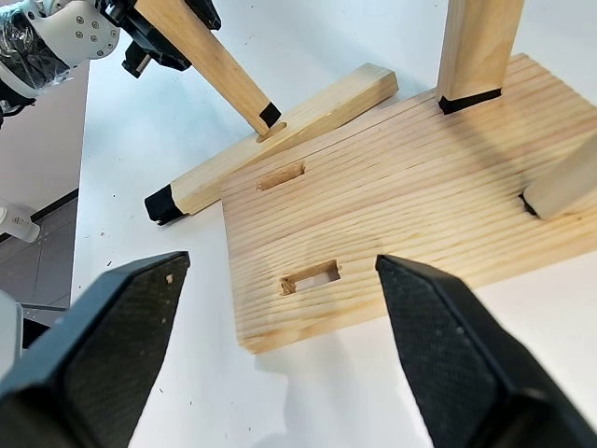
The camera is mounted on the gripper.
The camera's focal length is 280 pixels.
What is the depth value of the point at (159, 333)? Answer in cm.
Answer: 8.3 centimeters
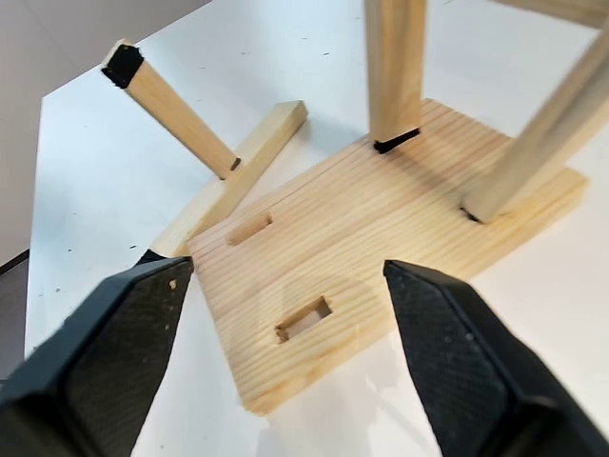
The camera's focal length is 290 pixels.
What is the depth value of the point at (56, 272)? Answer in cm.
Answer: 28.3 centimeters
